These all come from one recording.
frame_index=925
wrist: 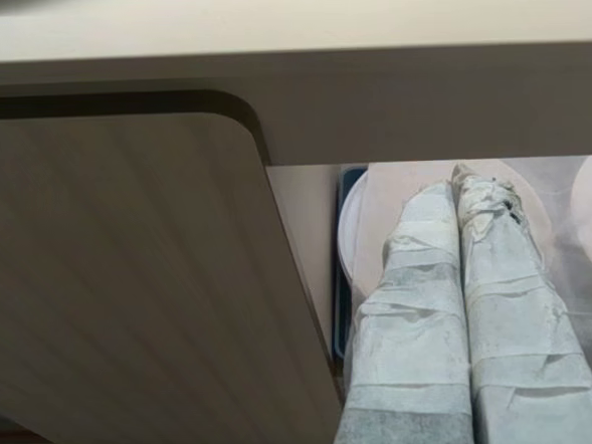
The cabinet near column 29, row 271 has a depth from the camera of 514 millimetres.
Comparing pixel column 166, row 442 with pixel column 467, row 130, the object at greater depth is pixel column 166, row 442.
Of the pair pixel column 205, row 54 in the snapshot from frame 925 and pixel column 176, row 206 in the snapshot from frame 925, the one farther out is pixel column 176, row 206 in the snapshot from frame 925.
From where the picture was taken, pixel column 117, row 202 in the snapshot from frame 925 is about 427 millimetres away.
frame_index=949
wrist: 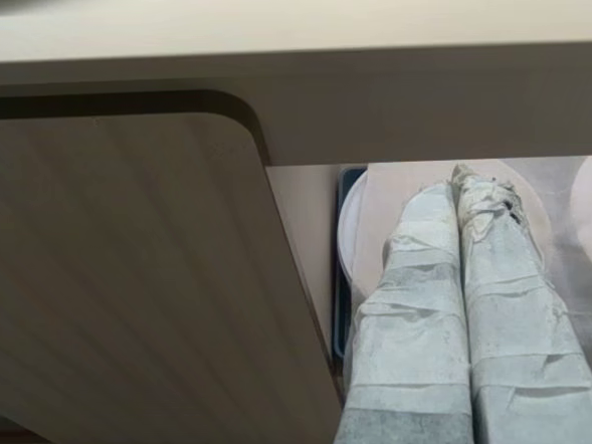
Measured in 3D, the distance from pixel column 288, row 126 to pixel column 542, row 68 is 141 millimetres.
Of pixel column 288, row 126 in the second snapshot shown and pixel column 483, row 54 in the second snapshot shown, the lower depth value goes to pixel column 483, row 54 in the second snapshot shown.
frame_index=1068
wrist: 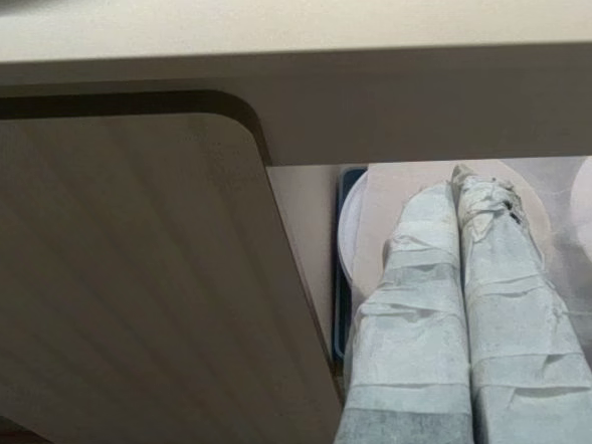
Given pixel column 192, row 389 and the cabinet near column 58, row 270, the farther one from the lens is pixel column 192, row 389.
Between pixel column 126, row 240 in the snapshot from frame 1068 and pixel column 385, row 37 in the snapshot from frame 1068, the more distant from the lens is pixel column 126, row 240 in the snapshot from frame 1068.
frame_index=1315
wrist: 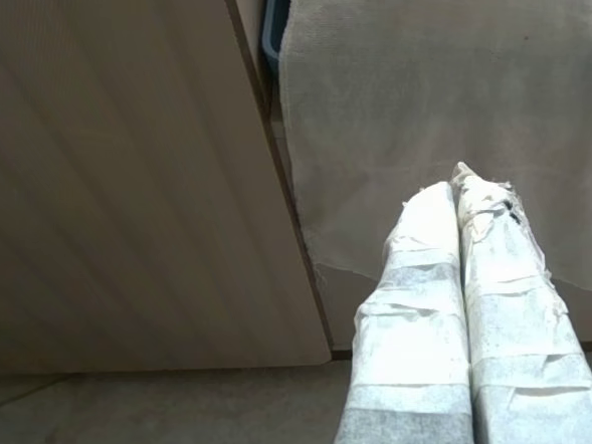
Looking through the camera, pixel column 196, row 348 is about 658 millimetres away.
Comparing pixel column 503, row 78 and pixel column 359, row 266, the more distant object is pixel column 359, row 266.
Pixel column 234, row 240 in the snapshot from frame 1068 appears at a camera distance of 457 millimetres.
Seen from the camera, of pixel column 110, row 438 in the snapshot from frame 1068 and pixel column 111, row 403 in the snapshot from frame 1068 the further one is pixel column 110, row 438 in the snapshot from frame 1068.
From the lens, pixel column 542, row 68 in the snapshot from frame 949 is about 305 millimetres away.
